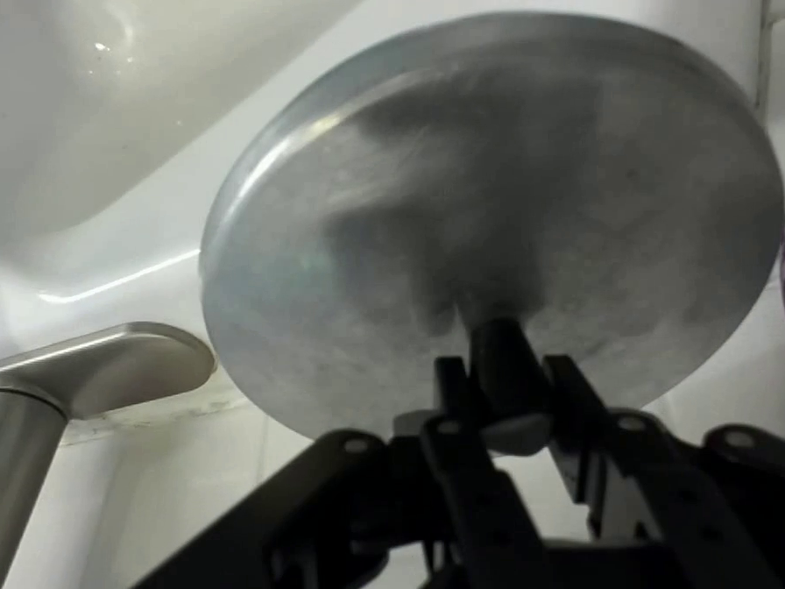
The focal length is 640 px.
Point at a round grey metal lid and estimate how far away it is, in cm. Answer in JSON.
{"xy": [518, 169], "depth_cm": 14.4}
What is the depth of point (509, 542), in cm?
8.8
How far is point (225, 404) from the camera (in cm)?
40.8
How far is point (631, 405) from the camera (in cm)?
20.4
